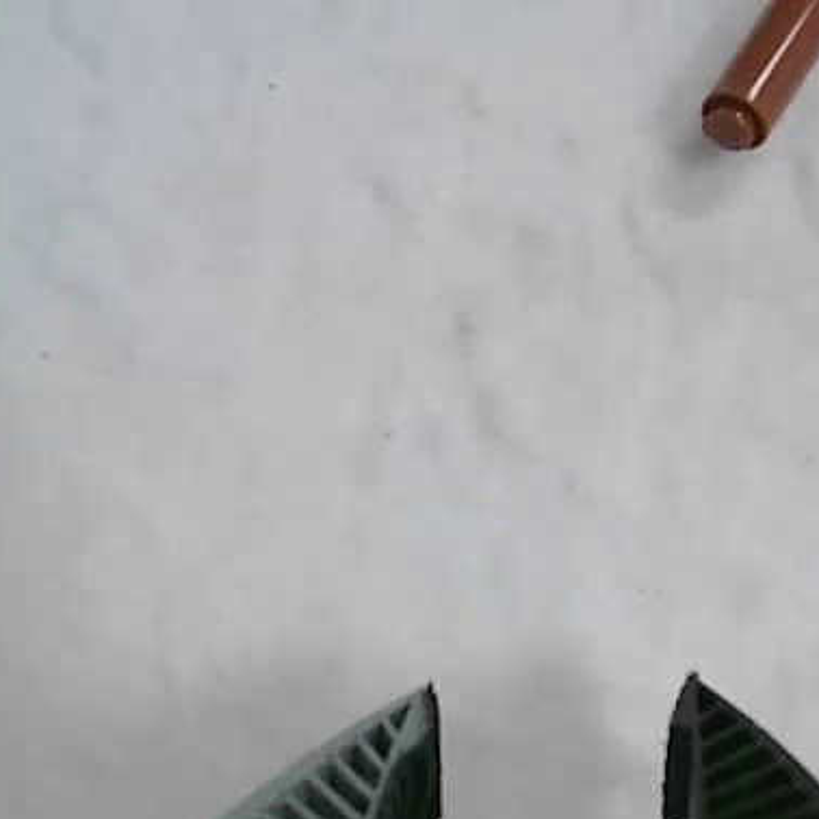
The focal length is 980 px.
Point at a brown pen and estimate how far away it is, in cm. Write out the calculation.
Location: (772, 63)
Endpoints: (741, 44), (801, 83)
Size in the image = √((801 − 741)² + (83 − 44)²) = 72 px
Physical size ≈ 1.1 cm
Depth = focal length × physical size / size in the image = 980 × 1.1 / 72 = 15.0 cm
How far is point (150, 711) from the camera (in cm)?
14.7
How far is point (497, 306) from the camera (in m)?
0.159
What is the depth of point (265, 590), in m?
0.151
